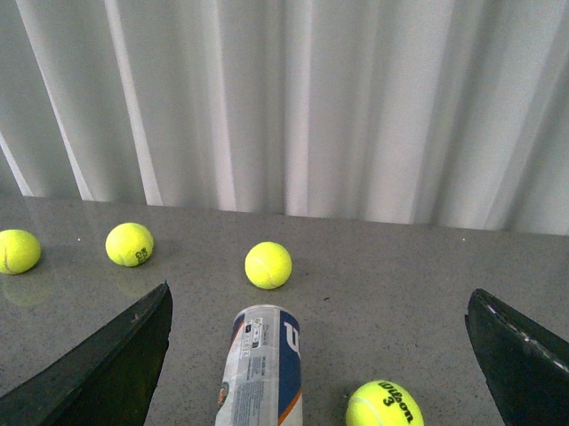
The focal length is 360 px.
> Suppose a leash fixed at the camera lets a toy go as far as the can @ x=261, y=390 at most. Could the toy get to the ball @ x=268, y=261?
no
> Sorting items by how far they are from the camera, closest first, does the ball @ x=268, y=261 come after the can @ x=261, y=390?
yes
